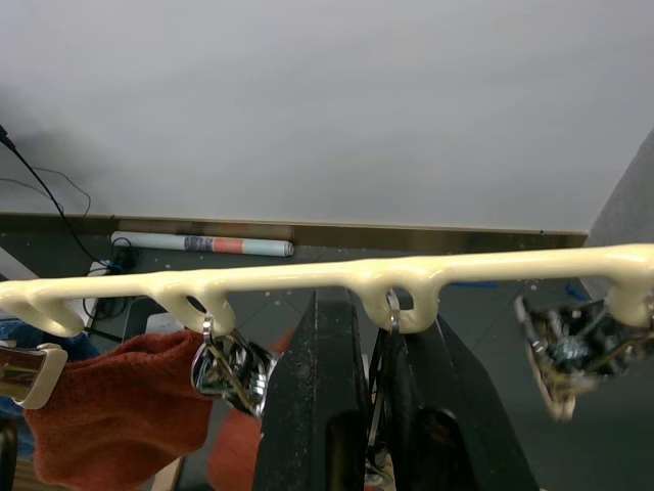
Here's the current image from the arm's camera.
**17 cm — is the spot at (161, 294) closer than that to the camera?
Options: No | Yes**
Yes

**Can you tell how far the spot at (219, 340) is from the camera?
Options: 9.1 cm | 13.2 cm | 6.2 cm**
9.1 cm

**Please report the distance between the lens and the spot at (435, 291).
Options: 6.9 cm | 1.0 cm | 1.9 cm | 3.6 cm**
6.9 cm

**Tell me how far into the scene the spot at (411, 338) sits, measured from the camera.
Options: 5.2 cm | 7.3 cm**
7.3 cm

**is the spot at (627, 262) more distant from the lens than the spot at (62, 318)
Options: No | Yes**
No

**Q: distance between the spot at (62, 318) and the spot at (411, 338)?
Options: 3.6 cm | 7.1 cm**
7.1 cm

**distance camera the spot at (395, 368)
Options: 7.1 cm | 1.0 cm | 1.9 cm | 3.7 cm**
7.1 cm

